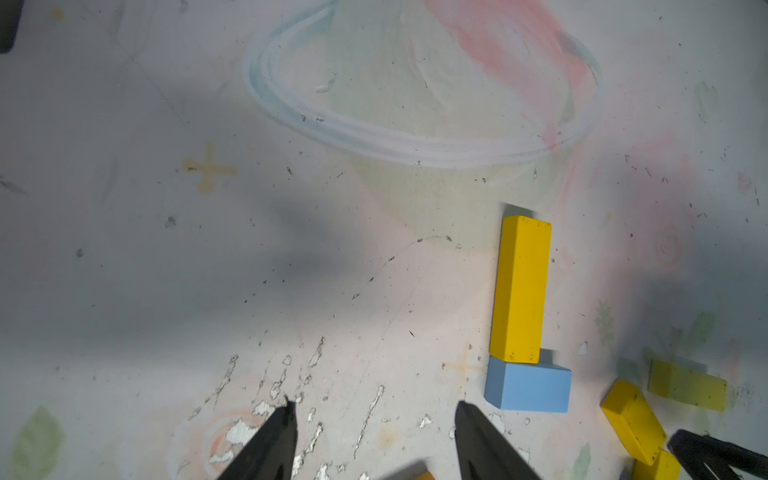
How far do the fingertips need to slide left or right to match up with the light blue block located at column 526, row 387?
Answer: 0.098 metres right to line up with the light blue block located at column 526, row 387.
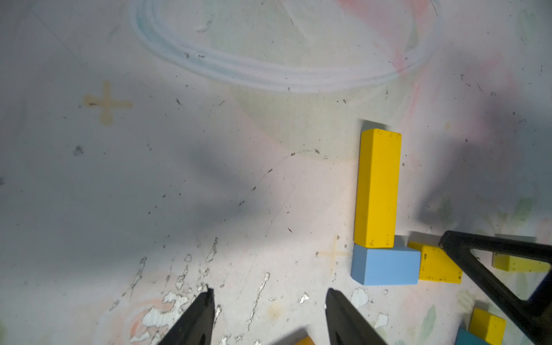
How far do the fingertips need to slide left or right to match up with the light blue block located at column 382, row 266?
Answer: 0.091 metres right to line up with the light blue block located at column 382, row 266.
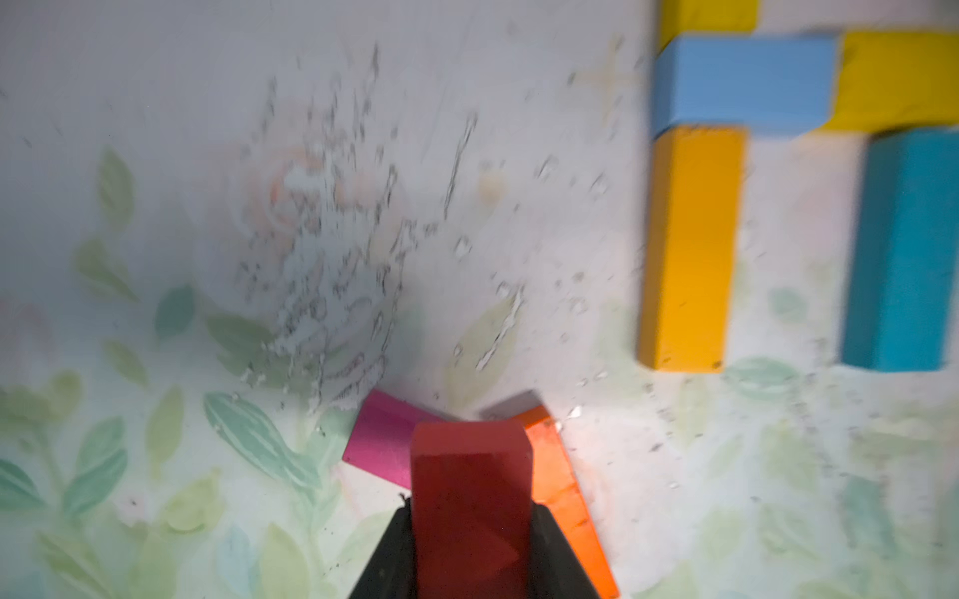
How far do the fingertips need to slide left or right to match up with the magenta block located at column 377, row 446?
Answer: 0.042 metres left to line up with the magenta block located at column 377, row 446.
